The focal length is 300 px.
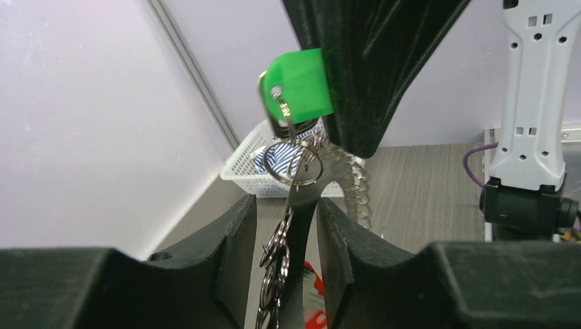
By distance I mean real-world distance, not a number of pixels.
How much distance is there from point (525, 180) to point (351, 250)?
342 mm

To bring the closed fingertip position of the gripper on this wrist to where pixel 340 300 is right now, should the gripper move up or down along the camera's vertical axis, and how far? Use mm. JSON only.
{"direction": "down", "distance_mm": 17}

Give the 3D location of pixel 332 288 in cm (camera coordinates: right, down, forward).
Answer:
(1.3, 3.7, 9.0)

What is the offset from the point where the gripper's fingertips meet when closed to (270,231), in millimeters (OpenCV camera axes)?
(-40, 124, 498)

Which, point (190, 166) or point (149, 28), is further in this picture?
point (190, 166)

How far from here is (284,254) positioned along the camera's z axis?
11.9 cm

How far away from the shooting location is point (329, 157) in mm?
130

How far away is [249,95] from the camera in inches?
34.38

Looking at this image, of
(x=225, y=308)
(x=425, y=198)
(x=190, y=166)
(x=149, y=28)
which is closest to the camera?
(x=225, y=308)

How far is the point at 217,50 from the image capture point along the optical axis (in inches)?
32.01

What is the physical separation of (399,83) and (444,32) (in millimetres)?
22

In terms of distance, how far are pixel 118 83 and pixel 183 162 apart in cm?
26.5

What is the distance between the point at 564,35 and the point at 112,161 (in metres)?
0.80

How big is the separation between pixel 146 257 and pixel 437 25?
0.82 meters

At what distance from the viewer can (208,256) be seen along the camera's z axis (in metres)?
0.07

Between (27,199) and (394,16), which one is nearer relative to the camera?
(394,16)

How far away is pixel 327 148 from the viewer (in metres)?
0.13

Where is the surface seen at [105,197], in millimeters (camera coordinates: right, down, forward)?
(-431, 73, 686)

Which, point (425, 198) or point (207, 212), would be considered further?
point (207, 212)

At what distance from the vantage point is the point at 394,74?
104 millimetres

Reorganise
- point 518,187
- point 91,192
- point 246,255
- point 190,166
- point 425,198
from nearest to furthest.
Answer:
point 246,255, point 518,187, point 425,198, point 91,192, point 190,166

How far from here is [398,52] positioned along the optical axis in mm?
100

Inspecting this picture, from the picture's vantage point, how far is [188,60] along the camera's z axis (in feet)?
2.81

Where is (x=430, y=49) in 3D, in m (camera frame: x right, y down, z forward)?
(0.049, -0.041, 0.103)

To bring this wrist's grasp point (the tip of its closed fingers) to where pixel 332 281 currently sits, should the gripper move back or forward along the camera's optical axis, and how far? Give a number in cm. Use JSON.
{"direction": "back", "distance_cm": 6.0}

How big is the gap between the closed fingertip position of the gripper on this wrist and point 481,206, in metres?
0.33

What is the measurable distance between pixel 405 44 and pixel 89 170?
745 millimetres
